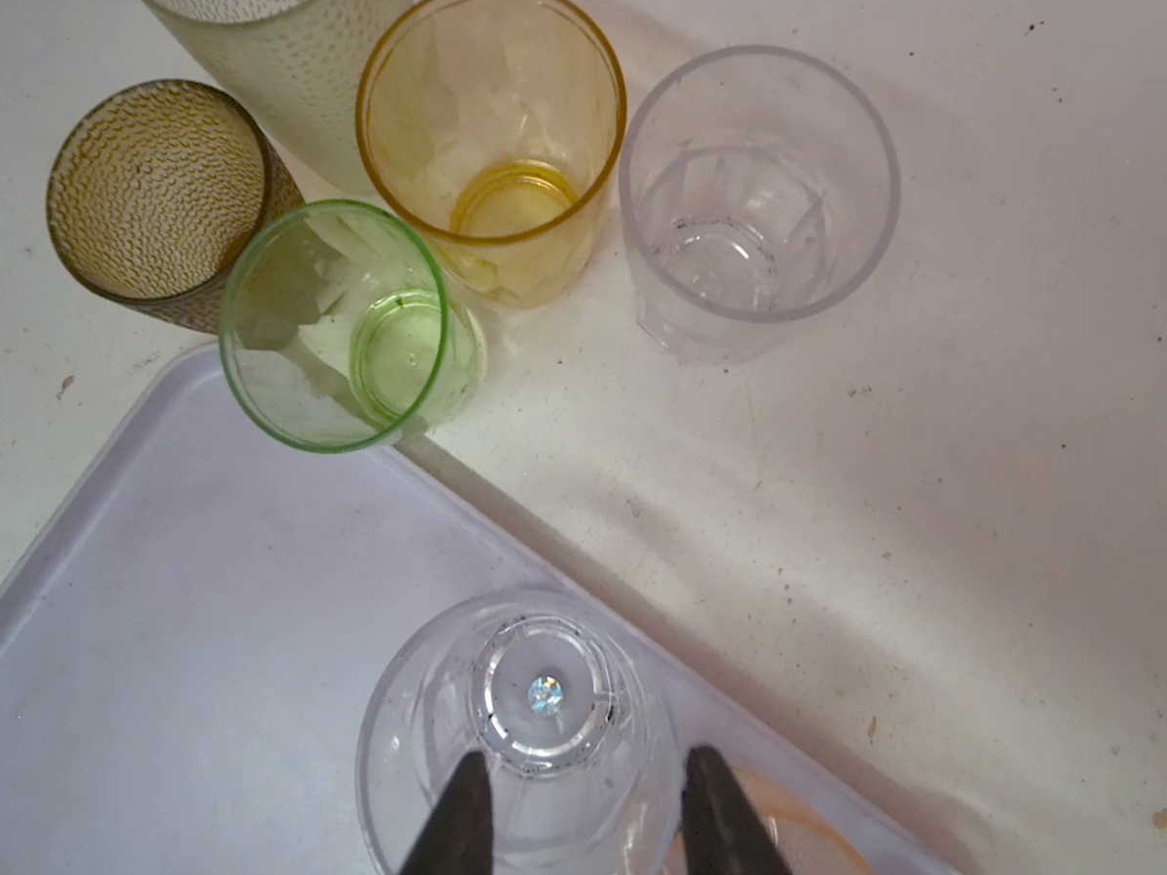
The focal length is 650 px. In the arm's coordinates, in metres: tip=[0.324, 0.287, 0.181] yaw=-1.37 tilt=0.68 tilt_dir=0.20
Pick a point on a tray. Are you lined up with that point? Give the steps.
Tray: at (139, 689)
Going straight down, the gripper lands at: (587, 649)
Error right in the picture ≈ -0.177 m
Error up in the picture ≈ -0.016 m
Picture right, in the arm's axes = (cos(yaw), sin(yaw)) = (cos(-1.37), sin(-1.37)) = (0.199, -0.980)
Picture up, in the arm's axes = (-sin(yaw), cos(yaw)) = (0.980, 0.199)
Move = error right · picture right + error up · picture up = -0.177 · (0.199, -0.980) + (-0.016) · (0.980, 0.199) = (-0.051, 0.170) m
Goal = tip + move = (0.324, 0.287) + (-0.051, 0.170) = (0.273, 0.457) m
Length of the move = √((-0.051)² + 0.170²) = 0.177 m
Lined up (within 0.02 m)? 0.177 ≥ 0.02, so no
